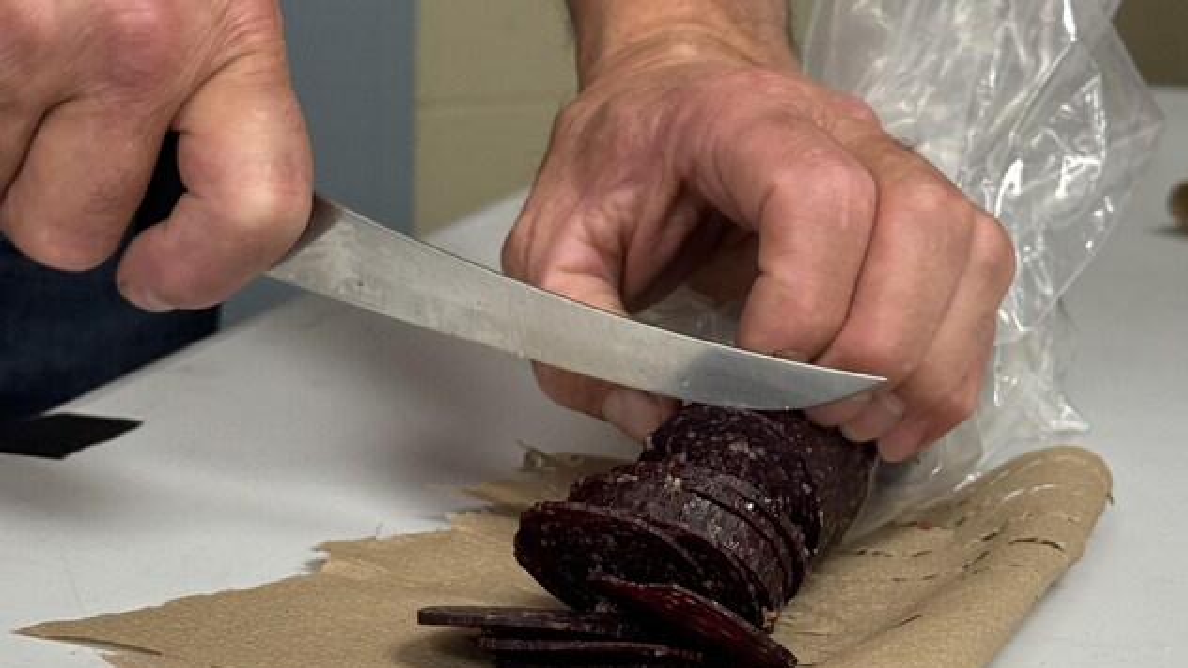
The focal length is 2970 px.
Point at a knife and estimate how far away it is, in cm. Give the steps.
Position in the image: (544, 320)
Endpoints: (290, 253), (882, 382)
Size in the image = √((882 − 290)² + (382 − 253)²) = 606 px
Physical size ≈ 14.5 cm
Depth = focal length × physical size / size in the image = 2970 × 14.5 / 606 = 71.1 cm
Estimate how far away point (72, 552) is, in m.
0.713
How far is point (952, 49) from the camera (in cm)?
88.5
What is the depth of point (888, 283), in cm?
73.2
